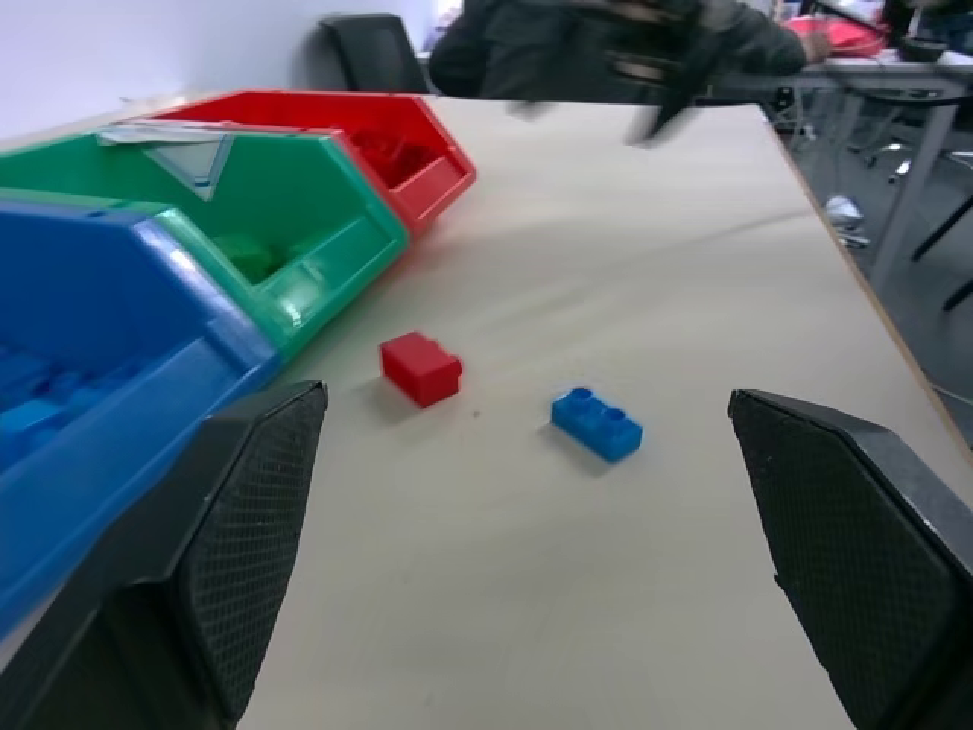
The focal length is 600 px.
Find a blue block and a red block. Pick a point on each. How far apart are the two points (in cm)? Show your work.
Blue block: pixel (596, 425), depth: about 20.6 cm
Red block: pixel (421, 367), depth: about 22.9 cm
Offset in the image plane: about 6.5 cm
Depth offset = 22.9 - 20.6 = 2.3 cm
Straight-line distance = sqrt(offset in the image plane^2 + depth offset^2) = sqrt(6.5^2 + 2.3^2) = 6.9 cm
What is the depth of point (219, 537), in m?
0.062
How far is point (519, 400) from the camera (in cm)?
23.4
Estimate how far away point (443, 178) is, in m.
0.353
